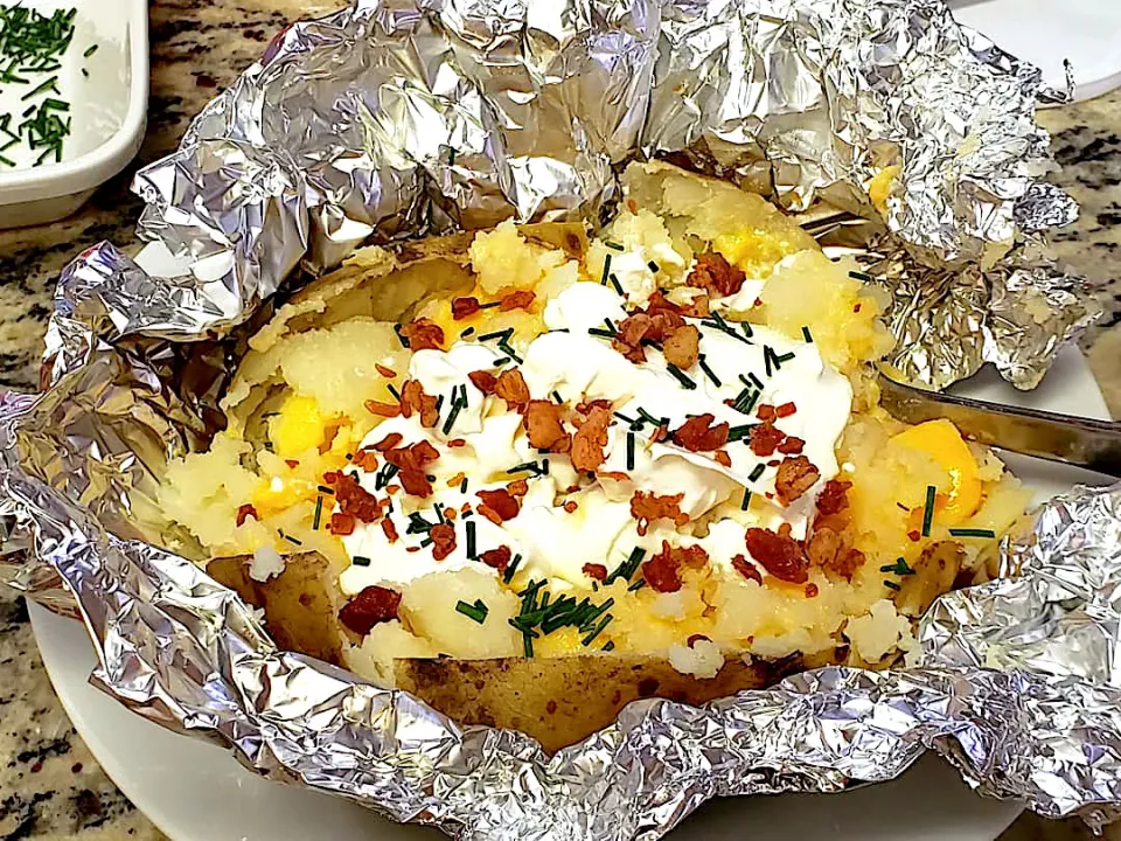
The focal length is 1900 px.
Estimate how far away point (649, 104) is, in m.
0.355
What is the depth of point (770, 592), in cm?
29.4
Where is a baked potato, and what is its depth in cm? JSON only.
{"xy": [585, 465], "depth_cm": 30.2}
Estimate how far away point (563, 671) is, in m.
0.277
